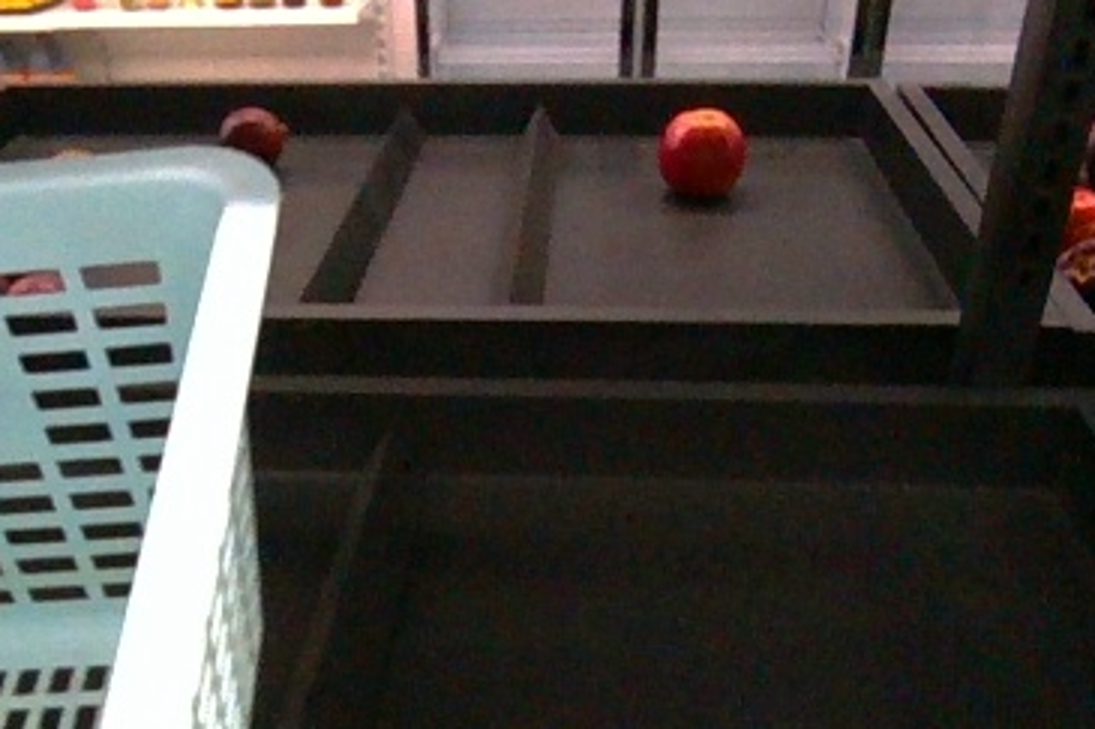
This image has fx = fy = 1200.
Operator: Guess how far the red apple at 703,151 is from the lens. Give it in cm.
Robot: 136.7
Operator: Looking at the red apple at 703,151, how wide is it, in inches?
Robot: 3.9
